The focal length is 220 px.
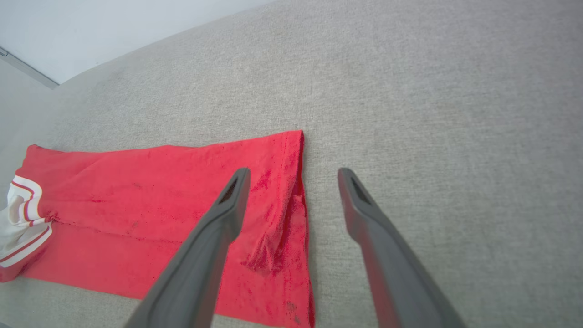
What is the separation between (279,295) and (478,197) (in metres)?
0.146

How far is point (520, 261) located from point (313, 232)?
12.5cm

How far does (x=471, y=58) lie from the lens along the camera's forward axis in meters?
0.183

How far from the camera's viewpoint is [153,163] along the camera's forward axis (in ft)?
0.724

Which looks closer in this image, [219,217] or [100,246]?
[219,217]

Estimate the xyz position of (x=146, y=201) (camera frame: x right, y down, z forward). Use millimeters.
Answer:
(-141, 40, 215)

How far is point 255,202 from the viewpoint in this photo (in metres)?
0.175

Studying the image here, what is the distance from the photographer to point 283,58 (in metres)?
0.254

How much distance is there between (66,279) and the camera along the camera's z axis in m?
0.223

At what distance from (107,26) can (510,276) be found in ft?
3.048

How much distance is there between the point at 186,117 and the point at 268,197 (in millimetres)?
156

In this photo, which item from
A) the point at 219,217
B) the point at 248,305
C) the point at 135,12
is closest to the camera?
the point at 219,217

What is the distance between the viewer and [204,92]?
271 mm

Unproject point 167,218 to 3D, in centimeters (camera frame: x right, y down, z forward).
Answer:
(-11.2, 5.3, 20.0)

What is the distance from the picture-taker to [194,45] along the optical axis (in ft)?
1.157

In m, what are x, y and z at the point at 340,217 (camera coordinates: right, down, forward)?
(0.036, 0.042, 0.161)

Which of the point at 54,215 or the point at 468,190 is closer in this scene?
the point at 468,190

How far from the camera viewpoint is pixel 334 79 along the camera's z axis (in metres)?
0.215

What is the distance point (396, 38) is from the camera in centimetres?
21.8

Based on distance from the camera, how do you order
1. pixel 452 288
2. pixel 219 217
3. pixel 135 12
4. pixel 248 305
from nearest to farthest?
pixel 219 217, pixel 452 288, pixel 248 305, pixel 135 12

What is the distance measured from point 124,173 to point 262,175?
0.530 feet

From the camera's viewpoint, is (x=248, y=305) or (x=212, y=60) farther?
(x=212, y=60)

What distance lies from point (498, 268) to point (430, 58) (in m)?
0.171
